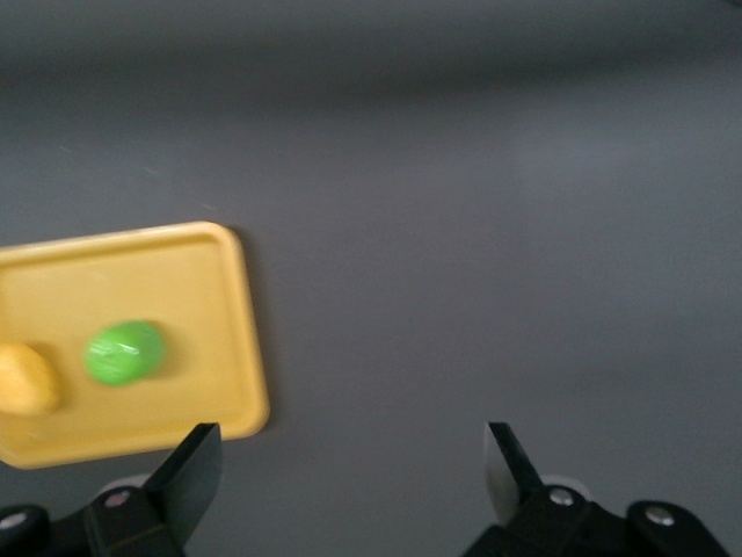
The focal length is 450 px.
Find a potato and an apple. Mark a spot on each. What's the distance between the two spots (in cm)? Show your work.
Potato: at (23, 378), depth: about 52.3 cm
Apple: at (124, 352), depth: about 51.0 cm
Difference across the image: about 13.1 cm
Depth difference = 52.3 - 51.0 = 1.3 cm
Distance = sqrt(difference across the image^2 + depth difference^2) = sqrt(13.1^2 + 1.3^2) = 13.2 cm
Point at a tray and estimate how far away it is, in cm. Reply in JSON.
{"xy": [151, 250], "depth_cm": 54.5}
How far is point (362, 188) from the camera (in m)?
0.549
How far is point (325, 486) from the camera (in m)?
0.582
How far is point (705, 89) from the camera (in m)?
0.560
